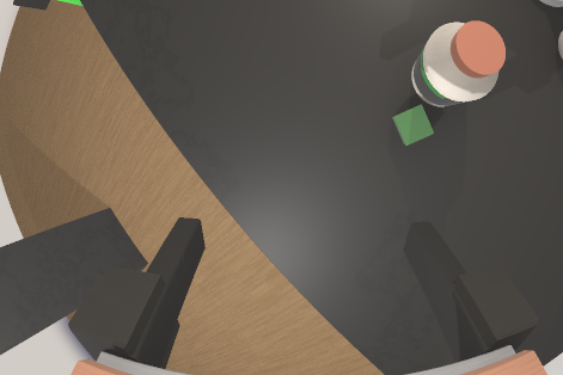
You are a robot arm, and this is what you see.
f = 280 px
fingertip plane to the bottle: 3.4 cm
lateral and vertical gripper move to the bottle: right by 8.2 cm, up by 8.2 cm
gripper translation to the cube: right by 9.2 cm, up by 3.1 cm, forward by 10.5 cm
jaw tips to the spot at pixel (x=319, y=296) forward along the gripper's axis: 11.2 cm
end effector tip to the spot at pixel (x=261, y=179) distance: 17.1 cm
